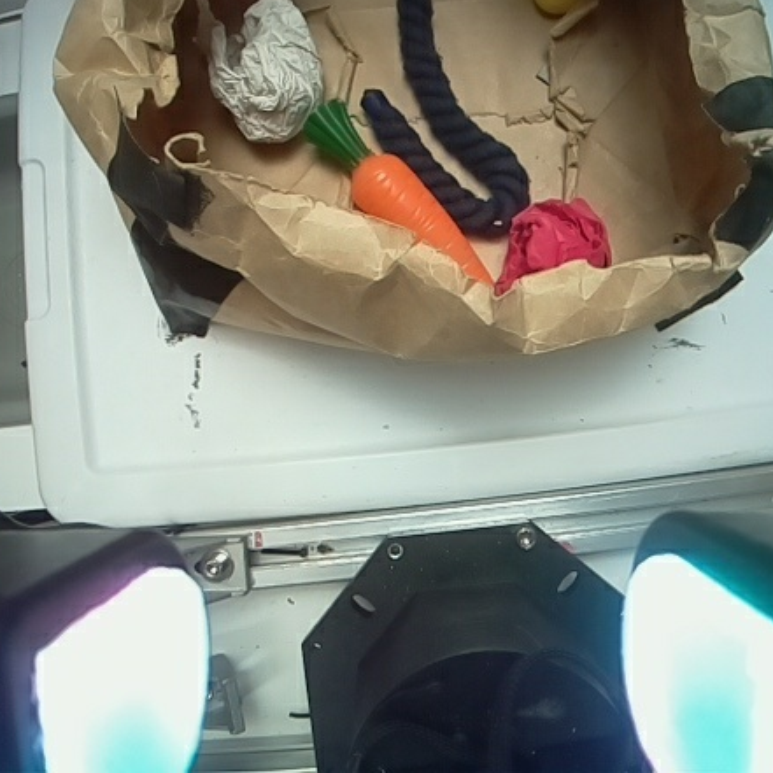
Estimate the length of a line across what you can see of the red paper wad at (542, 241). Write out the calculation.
Physical span ≈ 4.8 cm
Opposite edges: (506, 251), (605, 226)
Span in the image = √((605 - 506)² + (251 - 226)²) = 102 px
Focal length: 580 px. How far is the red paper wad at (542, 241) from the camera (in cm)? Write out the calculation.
Depth = focal length · physical span / span in the image = 580 · 4.8 / 102 = 27.3 cm
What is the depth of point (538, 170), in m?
0.288
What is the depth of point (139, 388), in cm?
28.8
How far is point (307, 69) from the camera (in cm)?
26.3
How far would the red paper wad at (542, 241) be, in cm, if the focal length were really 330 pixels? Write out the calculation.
Depth = focal length · physical span / span in the image = 330 · 4.8 / 102 = 15.5 cm
